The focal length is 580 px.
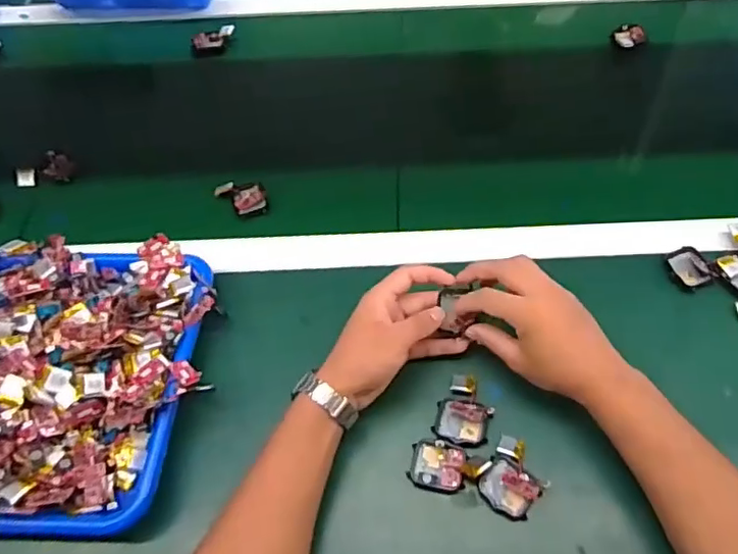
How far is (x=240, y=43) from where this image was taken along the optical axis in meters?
0.796

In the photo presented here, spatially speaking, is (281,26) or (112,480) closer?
(112,480)

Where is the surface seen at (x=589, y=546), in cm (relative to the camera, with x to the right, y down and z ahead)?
(17.1, 20.7, 43.3)

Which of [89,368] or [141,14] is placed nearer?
[89,368]

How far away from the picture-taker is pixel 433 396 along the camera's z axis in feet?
1.664

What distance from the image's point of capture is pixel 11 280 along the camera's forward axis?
555mm

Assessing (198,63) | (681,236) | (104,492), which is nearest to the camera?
(104,492)

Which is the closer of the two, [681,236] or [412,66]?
[681,236]

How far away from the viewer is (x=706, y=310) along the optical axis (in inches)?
20.18

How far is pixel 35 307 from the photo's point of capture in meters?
0.531

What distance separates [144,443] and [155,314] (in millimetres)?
111

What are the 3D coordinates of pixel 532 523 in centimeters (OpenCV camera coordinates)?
(13.0, 19.4, 44.8)

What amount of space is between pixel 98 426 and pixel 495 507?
0.327m

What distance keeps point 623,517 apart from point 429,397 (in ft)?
0.596

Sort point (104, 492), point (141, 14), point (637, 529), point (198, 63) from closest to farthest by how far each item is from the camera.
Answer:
point (637, 529) < point (104, 492) < point (198, 63) < point (141, 14)

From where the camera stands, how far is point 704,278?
1.706ft

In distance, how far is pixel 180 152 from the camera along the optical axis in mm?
756

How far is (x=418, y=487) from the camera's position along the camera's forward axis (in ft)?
1.551

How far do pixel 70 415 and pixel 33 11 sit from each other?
0.659m

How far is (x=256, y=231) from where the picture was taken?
0.650m

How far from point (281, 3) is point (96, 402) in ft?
1.955

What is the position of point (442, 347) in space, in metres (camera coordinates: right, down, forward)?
(0.068, 0.062, 0.511)

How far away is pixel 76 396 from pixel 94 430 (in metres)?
0.031
